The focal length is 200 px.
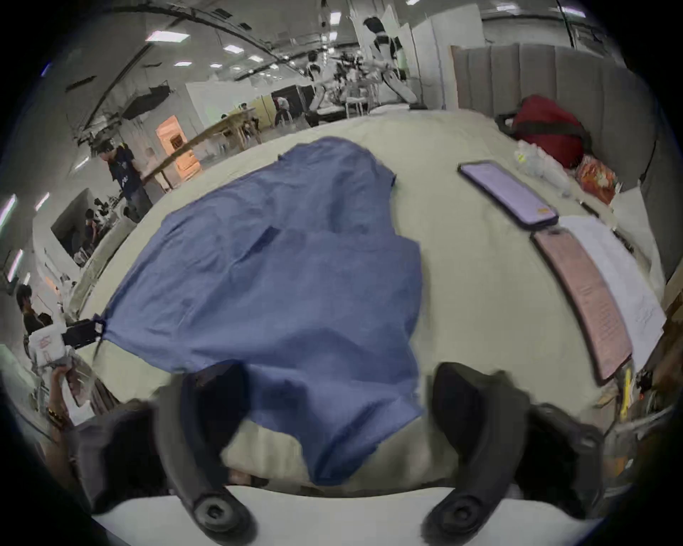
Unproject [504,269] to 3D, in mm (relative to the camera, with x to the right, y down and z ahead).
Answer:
(138, -3, 134)

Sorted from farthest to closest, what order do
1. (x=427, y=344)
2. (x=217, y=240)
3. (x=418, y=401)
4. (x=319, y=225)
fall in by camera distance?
1. (x=217, y=240)
2. (x=319, y=225)
3. (x=427, y=344)
4. (x=418, y=401)

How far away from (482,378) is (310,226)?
0.202 metres

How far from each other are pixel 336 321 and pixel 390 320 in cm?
3.5

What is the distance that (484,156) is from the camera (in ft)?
0.884

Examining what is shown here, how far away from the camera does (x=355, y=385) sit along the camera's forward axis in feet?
0.340

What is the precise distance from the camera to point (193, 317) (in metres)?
0.158

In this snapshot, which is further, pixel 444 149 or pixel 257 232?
pixel 444 149

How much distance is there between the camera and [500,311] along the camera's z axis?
0.377ft

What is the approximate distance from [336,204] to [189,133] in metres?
7.973

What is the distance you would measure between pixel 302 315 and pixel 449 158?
34.5cm

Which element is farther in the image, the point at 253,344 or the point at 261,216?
the point at 261,216

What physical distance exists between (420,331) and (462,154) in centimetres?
34.8

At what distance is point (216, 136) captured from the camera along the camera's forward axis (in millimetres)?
4715

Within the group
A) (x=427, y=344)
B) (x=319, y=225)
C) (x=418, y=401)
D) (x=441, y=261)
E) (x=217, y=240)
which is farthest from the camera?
(x=217, y=240)

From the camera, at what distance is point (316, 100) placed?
267.5cm

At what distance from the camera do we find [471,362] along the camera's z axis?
10.1 centimetres

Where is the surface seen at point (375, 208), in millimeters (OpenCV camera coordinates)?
(38, -73, 218)

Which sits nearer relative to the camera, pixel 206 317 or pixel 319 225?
pixel 206 317

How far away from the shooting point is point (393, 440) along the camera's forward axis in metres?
0.084

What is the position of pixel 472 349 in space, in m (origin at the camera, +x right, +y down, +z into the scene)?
(0.084, 0.049, 0.106)

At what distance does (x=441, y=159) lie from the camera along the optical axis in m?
0.282

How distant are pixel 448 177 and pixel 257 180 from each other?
0.356m
